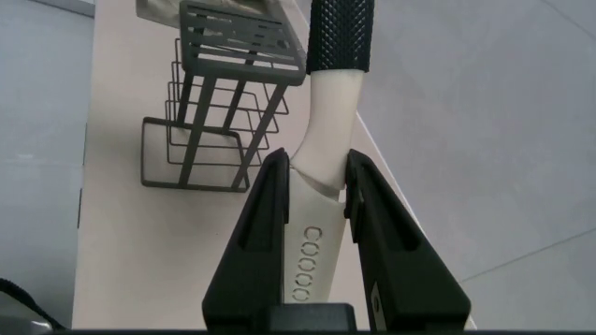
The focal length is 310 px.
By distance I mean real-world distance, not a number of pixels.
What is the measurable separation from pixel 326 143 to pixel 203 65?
0.666ft

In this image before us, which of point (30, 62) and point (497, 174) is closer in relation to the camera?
point (497, 174)

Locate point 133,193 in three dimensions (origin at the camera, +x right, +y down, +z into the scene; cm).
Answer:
(-19.4, 3.1, 35.7)

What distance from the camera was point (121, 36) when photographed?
50.4 cm

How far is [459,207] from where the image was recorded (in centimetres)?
56.8

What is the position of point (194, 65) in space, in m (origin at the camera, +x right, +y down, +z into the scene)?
(-0.091, -0.090, 0.267)

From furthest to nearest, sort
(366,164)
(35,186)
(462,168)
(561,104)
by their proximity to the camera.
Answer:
(35,186) → (462,168) → (561,104) → (366,164)

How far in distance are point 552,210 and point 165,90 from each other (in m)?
0.606

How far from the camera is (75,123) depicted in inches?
48.40

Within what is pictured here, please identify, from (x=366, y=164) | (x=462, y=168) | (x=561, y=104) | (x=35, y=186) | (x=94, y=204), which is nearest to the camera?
(x=366, y=164)

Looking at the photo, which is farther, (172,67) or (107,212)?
(172,67)

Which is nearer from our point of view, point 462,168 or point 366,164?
point 366,164

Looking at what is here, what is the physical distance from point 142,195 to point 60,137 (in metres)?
1.125

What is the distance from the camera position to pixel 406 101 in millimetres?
690

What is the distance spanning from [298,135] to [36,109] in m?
1.276

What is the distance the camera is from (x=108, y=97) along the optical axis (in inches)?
16.62

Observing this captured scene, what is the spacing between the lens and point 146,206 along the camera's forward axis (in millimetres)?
354

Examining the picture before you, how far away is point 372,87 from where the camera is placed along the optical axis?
2.591 ft

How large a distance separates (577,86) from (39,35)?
1.994 meters

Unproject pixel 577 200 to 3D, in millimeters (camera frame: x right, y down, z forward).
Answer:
(381, 45, 413)

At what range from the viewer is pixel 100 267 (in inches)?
11.77

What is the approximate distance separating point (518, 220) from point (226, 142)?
0.473 meters

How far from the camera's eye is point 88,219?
320 millimetres
